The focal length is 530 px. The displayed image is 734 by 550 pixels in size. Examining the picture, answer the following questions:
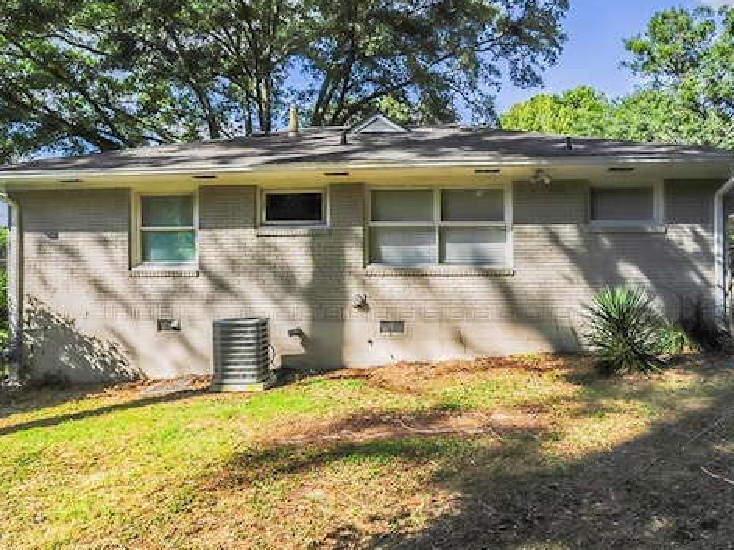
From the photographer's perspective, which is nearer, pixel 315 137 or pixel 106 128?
pixel 315 137

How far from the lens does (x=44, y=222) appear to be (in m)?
8.34

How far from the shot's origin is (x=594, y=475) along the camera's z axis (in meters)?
3.61

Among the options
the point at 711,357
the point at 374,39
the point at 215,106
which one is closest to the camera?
the point at 711,357

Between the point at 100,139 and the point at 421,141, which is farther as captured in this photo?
the point at 100,139

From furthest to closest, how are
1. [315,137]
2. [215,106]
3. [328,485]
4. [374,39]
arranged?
[215,106], [374,39], [315,137], [328,485]

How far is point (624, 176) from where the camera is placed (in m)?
7.31

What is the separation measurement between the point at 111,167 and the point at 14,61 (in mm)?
12643

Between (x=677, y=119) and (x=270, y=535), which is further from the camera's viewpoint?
(x=677, y=119)

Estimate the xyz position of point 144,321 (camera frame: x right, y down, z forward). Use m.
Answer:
(-3.30, 0.70, 8.17)

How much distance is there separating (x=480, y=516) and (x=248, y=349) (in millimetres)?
4586

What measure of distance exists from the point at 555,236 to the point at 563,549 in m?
5.56

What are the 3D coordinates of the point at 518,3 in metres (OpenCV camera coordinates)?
(5.40, -9.65, 18.63)

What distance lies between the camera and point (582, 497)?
329 cm

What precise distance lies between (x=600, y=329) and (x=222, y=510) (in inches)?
207

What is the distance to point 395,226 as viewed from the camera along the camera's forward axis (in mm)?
7986

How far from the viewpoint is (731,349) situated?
691cm

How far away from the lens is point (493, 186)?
780 cm

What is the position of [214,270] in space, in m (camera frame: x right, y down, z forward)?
(-2.26, -0.07, 8.10)

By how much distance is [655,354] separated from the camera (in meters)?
6.85

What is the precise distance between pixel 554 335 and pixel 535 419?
9.40 feet

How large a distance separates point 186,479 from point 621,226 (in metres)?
6.48

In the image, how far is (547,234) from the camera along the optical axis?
299 inches
